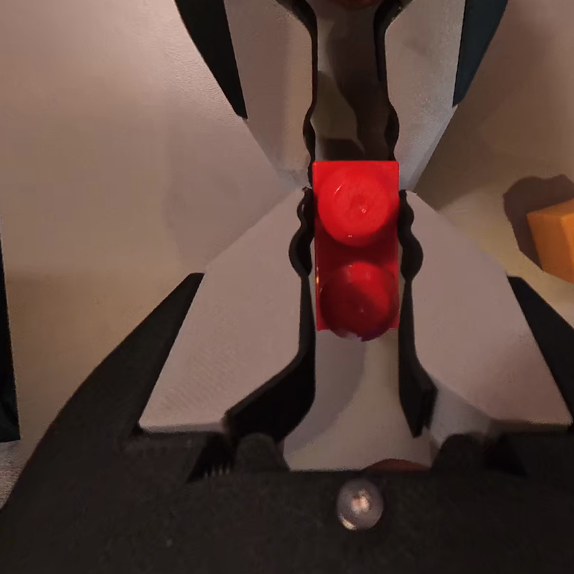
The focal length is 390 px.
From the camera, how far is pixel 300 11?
0.11 metres

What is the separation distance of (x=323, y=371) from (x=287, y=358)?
14.7cm

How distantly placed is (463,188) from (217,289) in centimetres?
14.2

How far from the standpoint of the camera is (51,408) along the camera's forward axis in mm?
260

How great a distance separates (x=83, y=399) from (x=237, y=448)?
0.090 ft

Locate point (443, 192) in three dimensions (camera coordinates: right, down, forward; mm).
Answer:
(79, -48, 181)

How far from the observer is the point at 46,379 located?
25.7 centimetres

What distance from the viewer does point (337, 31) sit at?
0.575 feet

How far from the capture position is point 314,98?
129 millimetres

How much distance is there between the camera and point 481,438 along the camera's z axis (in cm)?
6.2

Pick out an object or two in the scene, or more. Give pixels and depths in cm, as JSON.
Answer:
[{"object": "red block", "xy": [356, 247], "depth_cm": 13.4}]

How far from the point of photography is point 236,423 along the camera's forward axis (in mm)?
69

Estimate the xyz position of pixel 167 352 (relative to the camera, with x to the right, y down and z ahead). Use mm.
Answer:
(-21, 11, 82)

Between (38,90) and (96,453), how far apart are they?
0.22 m

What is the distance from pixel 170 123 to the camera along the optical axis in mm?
206
